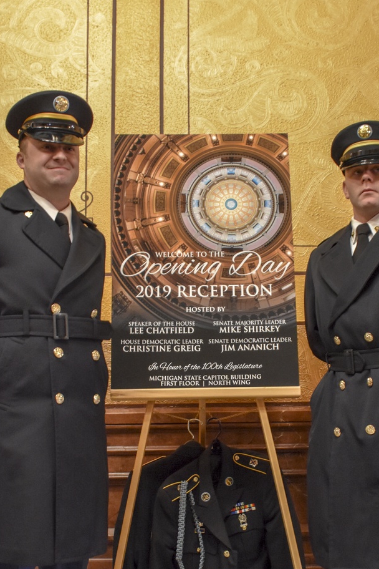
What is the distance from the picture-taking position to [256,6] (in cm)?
317

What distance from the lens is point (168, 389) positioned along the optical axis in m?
2.17

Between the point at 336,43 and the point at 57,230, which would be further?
the point at 336,43

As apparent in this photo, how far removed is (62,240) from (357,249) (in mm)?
946

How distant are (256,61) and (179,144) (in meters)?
0.97

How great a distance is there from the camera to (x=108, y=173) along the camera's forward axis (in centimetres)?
306

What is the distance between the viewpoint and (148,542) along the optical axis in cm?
244

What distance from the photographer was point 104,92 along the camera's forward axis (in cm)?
311

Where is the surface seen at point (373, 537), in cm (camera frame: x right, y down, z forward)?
(55, 76, 191)

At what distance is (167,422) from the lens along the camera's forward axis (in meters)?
2.79

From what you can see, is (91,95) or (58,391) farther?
(91,95)

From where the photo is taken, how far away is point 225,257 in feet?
7.52

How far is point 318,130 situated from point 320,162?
15 centimetres

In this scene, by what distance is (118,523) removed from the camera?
243 cm

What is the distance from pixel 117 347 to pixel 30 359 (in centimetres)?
39

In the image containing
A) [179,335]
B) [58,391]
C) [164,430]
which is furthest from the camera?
[164,430]

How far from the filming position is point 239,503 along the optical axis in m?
2.42

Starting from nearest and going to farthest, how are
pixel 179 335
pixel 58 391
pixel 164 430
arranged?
pixel 58 391 → pixel 179 335 → pixel 164 430

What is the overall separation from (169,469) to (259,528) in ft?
1.37

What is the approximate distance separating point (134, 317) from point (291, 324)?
1.73 ft

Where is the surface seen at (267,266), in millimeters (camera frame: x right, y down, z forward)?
(268, -59, 2280)

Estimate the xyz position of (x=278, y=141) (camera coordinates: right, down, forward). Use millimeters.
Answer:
(313, -492, 2366)

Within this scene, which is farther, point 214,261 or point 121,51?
point 121,51
